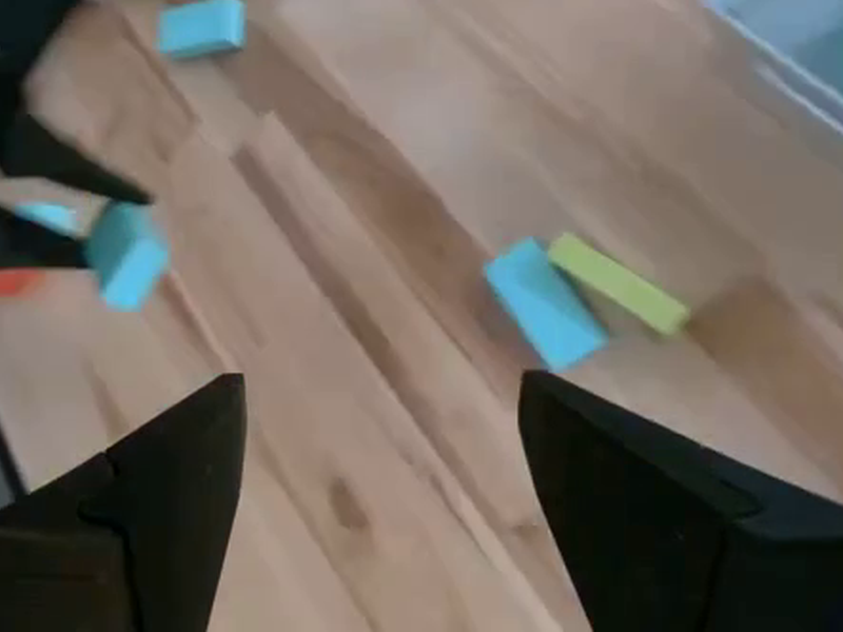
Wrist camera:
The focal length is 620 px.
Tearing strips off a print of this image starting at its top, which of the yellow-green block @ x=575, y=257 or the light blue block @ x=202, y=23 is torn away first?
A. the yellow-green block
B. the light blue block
B.
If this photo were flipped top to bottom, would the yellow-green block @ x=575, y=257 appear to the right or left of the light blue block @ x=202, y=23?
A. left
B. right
B.
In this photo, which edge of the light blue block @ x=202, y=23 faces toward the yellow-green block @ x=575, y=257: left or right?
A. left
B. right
B.
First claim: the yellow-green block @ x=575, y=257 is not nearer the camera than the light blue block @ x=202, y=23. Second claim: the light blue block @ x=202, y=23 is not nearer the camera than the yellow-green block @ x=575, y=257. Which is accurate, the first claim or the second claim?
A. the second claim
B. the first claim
A.
